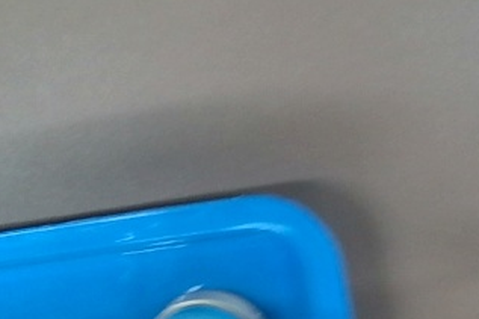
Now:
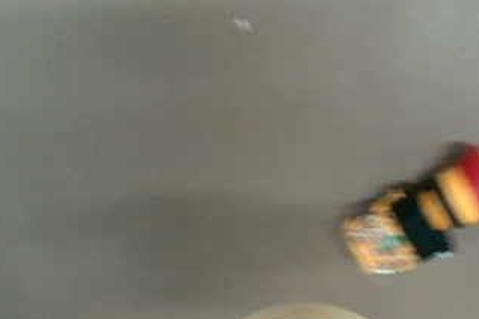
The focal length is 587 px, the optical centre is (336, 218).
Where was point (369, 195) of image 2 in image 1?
out of view
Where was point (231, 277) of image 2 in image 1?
out of view
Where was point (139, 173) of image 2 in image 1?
out of view
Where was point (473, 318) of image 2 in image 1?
out of view
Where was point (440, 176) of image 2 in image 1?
out of view
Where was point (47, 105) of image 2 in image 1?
out of view
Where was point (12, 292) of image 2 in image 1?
[461, 309]
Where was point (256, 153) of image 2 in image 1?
out of view
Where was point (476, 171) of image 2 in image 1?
out of view
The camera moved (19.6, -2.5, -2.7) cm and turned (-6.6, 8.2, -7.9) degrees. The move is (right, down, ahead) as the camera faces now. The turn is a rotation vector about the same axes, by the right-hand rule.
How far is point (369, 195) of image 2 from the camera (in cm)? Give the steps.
Same point in image 1: out of view, so can't triangulate
Estimated depth ≈ 30.4 cm
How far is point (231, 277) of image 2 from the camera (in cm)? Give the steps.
Same point in image 1: out of view, so can't triangulate
Estimated depth ≈ 32.1 cm
